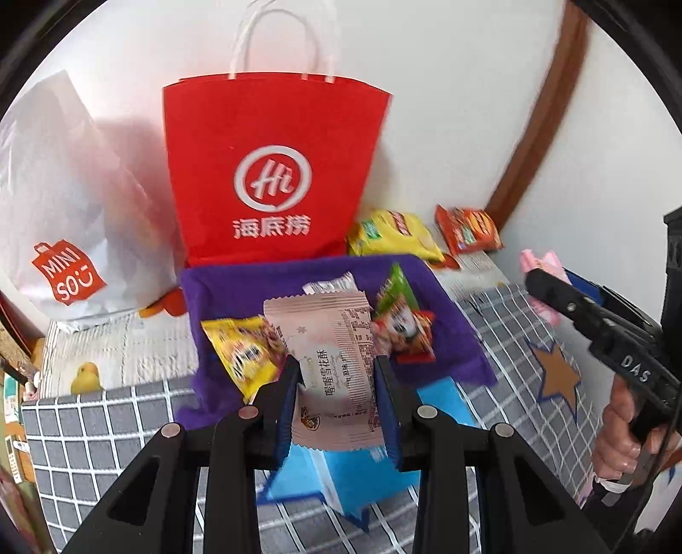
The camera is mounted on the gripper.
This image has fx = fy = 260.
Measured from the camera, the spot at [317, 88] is 19.1 cm away.
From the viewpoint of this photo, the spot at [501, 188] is 52.9 cm away.
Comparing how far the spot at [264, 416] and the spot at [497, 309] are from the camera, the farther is the spot at [497, 309].
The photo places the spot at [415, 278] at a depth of 39.9 cm.
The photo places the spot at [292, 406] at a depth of 9.4 cm.
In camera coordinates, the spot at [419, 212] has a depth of 53.8 cm.
